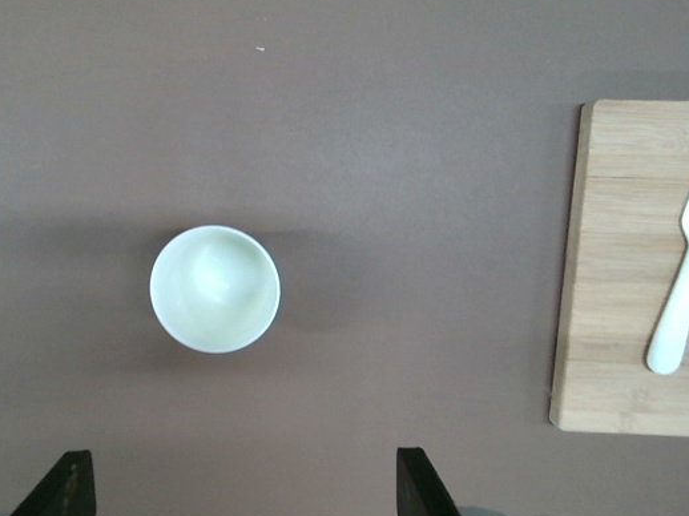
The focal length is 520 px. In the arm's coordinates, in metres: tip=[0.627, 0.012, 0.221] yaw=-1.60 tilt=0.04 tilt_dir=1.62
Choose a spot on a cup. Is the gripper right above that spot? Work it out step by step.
Cup: at (214, 286)
Where the gripper would land: (273, 313)
Error right in the image ≈ -0.044 m
Error up in the image ≈ 0.022 m
Image right, in the arm's axes = (cos(yaw), sin(yaw)) = (cos(-1.60), sin(-1.60)) = (-0.029, -1.000)
Image up, in the arm's axes = (-sin(yaw), cos(yaw)) = (1.000, -0.029)
Move = error right × image right + error up × image up = -0.044 × (-0.029, -1.000) + 0.022 × (1.000, -0.029) = (0.023, 0.043) m
Target = tip + move = (0.627, 0.012) + (0.023, 0.043) = (0.650, 0.055) m
Distance to move = √(0.023² + 0.043²) = 0.049 m
Lined up (within 0.02 m)? 0.049 ≥ 0.02, so no
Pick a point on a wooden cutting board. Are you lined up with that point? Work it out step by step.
Wooden cutting board: at (637, 173)
Where the gripper would land: (273, 313)
Error right in the image ≈ 0.251 m
Error up in the image ≈ 0.100 m
Image right, in the arm's axes = (cos(yaw), sin(yaw)) = (cos(-1.60), sin(-1.60)) = (-0.029, -1.000)
Image up, in the arm's axes = (-sin(yaw), cos(yaw)) = (1.000, -0.029)
Move = error right × image right + error up × image up = 0.251 × (-0.029, -1.000) + 0.100 × (1.000, -0.029) = (0.093, -0.254) m
Target = tip + move = (0.627, 0.012) + (0.093, -0.254) = (0.720, -0.242) m
Distance to move = √(0.093² + (-0.254)²) = 0.270 m
Lined up (within 0.02 m)? 0.270 ≥ 0.02, so no
